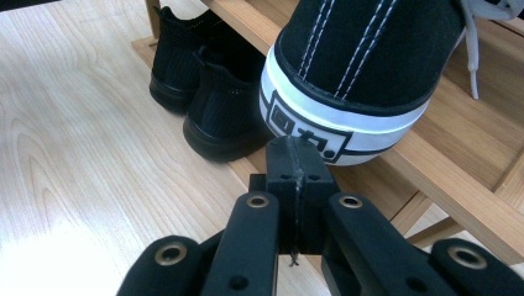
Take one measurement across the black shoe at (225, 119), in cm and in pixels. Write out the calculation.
True size ≈ 11.6 cm
Edges: (224, 55), (227, 160)
Size in the image = √((227 − 224)² + (160 − 55)²) = 105 px
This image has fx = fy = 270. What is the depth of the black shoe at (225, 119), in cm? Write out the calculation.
Distance = focal length × true size ÷ size in the image = 270 × 11.6 ÷ 105 = 29.8 cm
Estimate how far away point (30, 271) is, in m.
0.243
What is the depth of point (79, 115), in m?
0.346
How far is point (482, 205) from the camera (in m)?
0.121
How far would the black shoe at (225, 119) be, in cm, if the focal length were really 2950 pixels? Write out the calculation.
Distance = focal length × true size ÷ size in the image = 2950 × 11.6 ÷ 105 = 325.9 cm
